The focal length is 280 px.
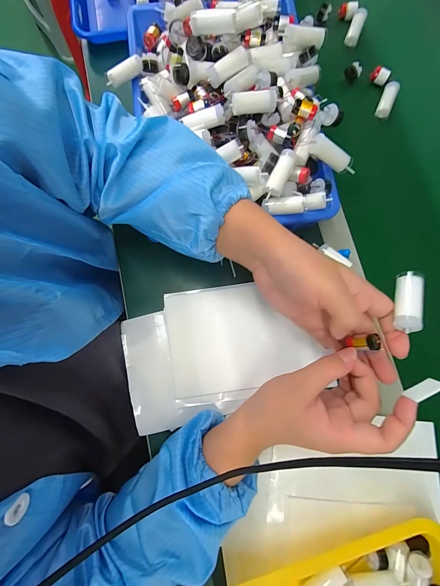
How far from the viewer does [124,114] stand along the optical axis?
29.3cm

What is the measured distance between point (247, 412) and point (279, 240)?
0.564ft

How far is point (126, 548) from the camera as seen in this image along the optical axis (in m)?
0.270

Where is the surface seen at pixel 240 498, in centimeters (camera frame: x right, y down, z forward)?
(2.1, 20.8, 28.0)

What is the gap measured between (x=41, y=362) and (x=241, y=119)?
12.61 inches

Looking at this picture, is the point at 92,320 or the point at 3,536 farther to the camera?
the point at 92,320

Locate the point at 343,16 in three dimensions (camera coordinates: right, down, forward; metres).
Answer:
(0.212, -0.475, 0.476)

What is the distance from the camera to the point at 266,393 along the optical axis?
27.5 cm

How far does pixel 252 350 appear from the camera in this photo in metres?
0.376

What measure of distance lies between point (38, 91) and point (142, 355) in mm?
290

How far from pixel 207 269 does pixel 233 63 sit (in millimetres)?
245

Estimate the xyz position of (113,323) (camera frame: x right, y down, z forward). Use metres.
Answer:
(-0.134, 0.039, 0.349)

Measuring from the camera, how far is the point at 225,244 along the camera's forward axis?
28.4 cm

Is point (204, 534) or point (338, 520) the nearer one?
point (204, 534)

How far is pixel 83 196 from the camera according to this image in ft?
0.915

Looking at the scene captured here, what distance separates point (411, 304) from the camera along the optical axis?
0.238m

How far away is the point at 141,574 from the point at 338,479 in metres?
0.227

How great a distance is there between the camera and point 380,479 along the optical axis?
0.329 metres

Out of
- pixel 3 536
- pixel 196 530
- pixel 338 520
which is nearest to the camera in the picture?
pixel 3 536

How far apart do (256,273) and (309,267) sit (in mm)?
60

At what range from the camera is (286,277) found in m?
0.242

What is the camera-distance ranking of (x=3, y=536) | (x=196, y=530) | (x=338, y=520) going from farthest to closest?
(x=338, y=520), (x=196, y=530), (x=3, y=536)

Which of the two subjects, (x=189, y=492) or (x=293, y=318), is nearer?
(x=189, y=492)
